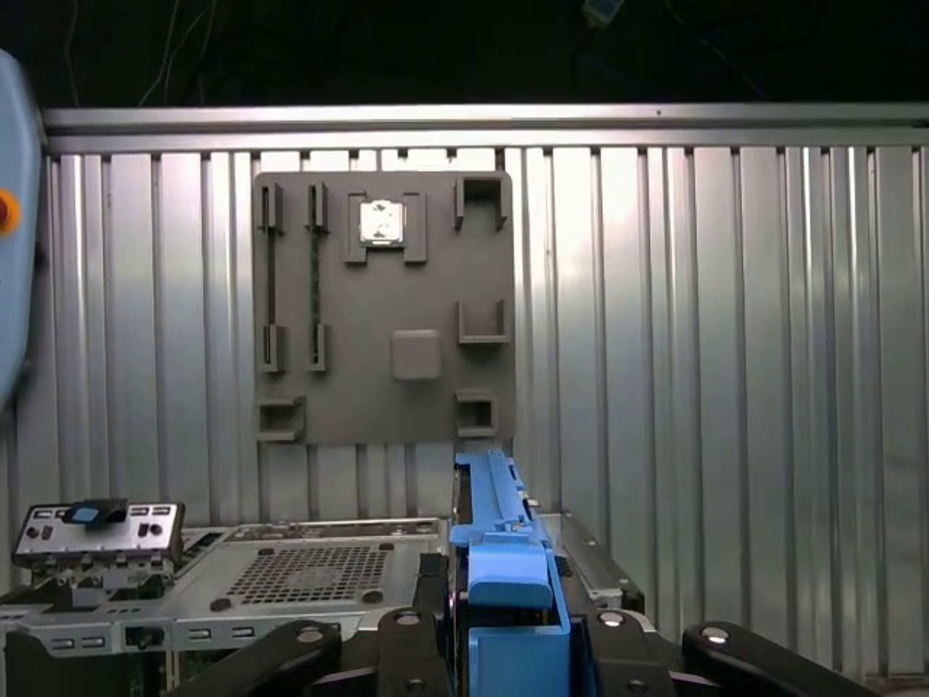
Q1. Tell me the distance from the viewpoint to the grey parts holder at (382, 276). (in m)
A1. Approximately 0.456 m

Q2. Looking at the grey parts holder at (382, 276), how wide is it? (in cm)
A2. Approximately 20.1 cm

